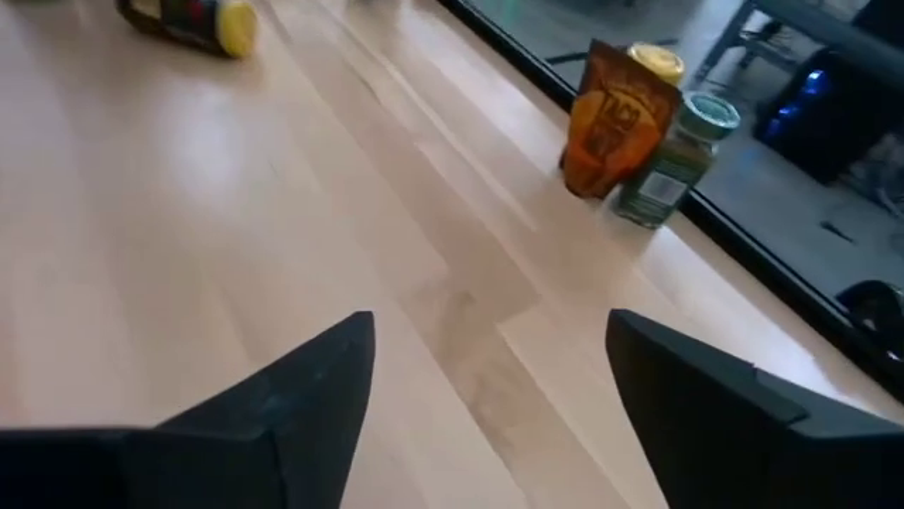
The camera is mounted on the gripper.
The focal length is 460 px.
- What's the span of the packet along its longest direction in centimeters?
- Around 11.7 cm.
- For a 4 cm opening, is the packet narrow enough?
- No.
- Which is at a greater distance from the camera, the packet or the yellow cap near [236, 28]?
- The yellow cap.
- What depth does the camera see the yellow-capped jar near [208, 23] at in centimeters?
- Around 39.9 cm.
